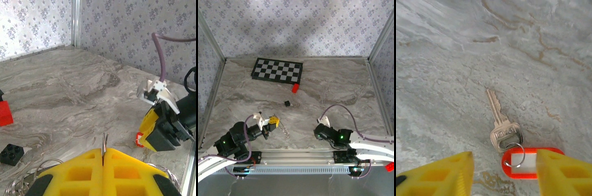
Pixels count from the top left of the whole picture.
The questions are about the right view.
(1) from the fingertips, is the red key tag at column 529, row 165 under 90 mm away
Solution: yes
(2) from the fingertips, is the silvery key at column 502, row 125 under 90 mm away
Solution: yes
